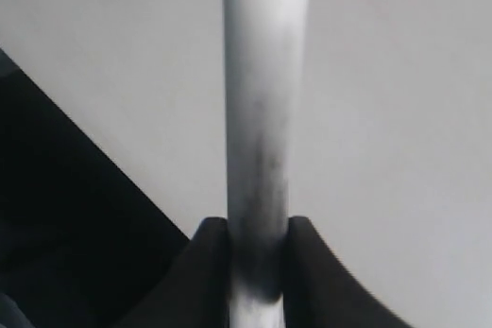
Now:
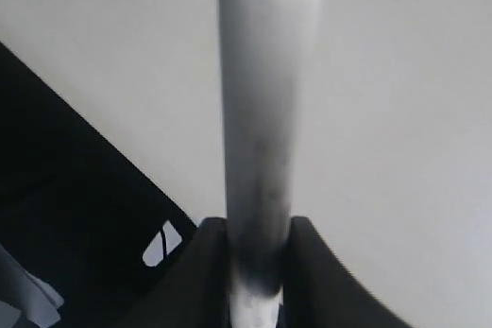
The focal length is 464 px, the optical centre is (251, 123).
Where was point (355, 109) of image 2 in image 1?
[340, 158]
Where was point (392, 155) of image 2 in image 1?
[370, 196]
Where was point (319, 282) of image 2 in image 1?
on the gripper
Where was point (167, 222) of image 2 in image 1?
hidden
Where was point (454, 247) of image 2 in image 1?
[426, 275]
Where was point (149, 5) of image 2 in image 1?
[184, 80]
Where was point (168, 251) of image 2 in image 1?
hidden
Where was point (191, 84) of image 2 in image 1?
[212, 141]
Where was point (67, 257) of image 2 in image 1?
[78, 319]
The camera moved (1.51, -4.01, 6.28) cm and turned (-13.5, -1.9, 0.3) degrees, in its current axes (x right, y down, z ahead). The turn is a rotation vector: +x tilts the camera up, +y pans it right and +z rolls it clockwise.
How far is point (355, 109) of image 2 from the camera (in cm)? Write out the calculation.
In image 1: (340, 158)
Lens distortion: small
Corrected for the turn = (340, 158) rotated by (13.5, 1.9, -0.3) degrees = (357, 47)
Disparity in y = 47 − 109 = -62 px
Pixels from centre = 47 − 123 = -76 px
Depth = (focal length × move down − pixels from centre × move ahead) / disparity = (464 × (-4.01) − (-76) × 6.28) / (-62) = (-1860.64 − (-477.28)) / (-62) = -1383.36 / (-62) = 22.3 cm
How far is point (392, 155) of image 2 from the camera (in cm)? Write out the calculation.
In image 1: (370, 196)
Lens distortion: small
Corrected for the turn = (370, 196) rotated by (13.5, 1.9, -0.3) degrees = (386, 85)
Disparity in y = 85 − 155 = -70 px
Pixels from centre = 85 − 123 = -38 px
Depth = (focal length × move down − pixels from centre × move ahead) / disparity = (464 × (-4.01) − (-38) × 6.28) / (-70) = (-1860.64 − (-238.64)) / (-70) = -1622 / (-70) = 23.2 cm
